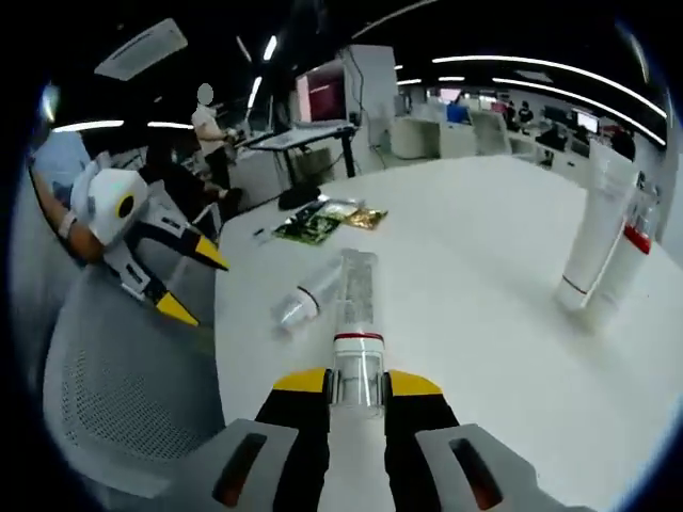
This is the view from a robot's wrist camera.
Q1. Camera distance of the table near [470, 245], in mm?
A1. 289 millimetres.

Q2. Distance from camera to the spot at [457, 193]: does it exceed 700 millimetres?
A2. No.

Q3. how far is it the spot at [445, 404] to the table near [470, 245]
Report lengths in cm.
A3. 26.7 centimetres.

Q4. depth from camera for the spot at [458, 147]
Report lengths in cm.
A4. 218.1 centimetres.

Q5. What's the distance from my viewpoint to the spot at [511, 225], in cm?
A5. 32.0 centimetres.

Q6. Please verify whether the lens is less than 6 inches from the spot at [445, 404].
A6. Yes.

